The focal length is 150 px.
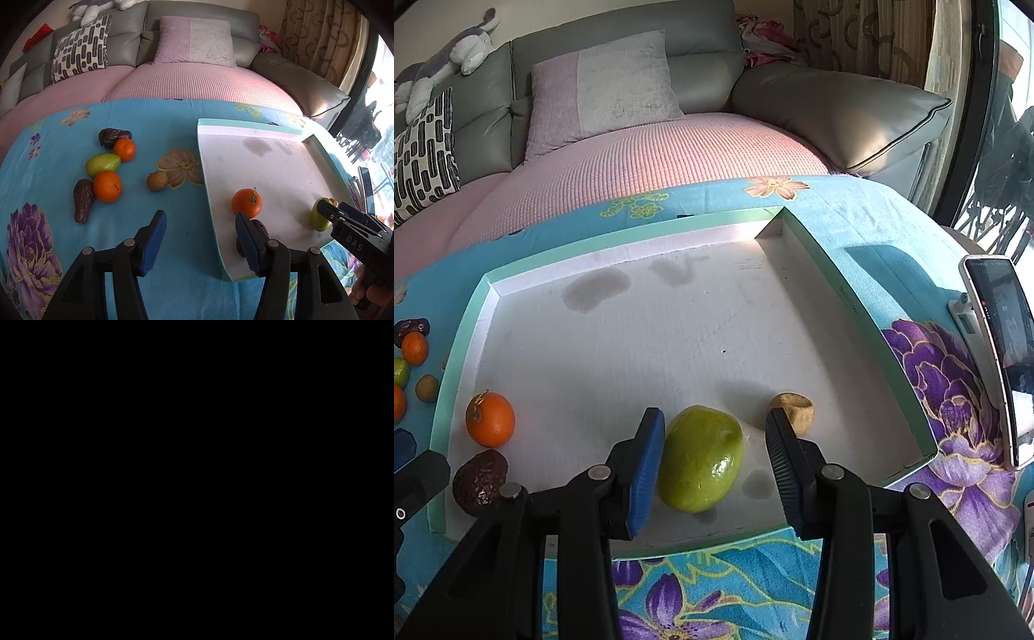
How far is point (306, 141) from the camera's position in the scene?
1.003ft

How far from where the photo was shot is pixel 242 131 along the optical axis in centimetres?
26.7

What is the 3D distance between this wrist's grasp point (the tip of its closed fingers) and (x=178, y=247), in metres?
0.053

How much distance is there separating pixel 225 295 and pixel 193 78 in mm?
531

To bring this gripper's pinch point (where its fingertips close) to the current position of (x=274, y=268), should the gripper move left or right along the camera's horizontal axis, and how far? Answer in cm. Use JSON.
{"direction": "right", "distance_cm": 3.5}

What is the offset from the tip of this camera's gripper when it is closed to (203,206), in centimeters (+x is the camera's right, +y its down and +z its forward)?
(0.5, 0.6, 5.2)

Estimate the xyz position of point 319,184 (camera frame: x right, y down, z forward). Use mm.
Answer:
(237, 21, 231)

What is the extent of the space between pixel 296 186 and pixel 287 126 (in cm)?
19.8

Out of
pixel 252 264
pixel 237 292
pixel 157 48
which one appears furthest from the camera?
pixel 157 48

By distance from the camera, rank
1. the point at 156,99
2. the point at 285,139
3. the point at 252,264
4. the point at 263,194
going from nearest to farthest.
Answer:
the point at 252,264 < the point at 263,194 < the point at 285,139 < the point at 156,99

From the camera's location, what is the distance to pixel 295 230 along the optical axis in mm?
172

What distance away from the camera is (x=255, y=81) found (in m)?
0.499

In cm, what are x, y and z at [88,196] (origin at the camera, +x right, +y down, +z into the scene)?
(-13.3, 2.7, 14.4)

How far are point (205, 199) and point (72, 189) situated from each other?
0.197m

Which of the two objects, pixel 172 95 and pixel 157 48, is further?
pixel 157 48

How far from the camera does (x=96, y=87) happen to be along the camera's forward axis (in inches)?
15.62

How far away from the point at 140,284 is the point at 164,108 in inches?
12.47

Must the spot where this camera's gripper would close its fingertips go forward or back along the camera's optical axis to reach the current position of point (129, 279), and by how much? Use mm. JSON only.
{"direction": "back", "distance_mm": 83}

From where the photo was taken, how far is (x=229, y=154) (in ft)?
0.783

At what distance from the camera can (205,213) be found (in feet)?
0.581

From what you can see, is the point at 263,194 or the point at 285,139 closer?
the point at 263,194

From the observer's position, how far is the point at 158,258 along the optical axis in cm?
13.7

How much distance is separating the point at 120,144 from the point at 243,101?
37.7cm

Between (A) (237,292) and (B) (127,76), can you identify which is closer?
(A) (237,292)

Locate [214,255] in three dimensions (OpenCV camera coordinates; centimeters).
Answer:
(1.6, 8.9, 14.7)

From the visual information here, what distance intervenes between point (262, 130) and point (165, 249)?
0.263 m

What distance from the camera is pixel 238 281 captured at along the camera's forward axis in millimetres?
108
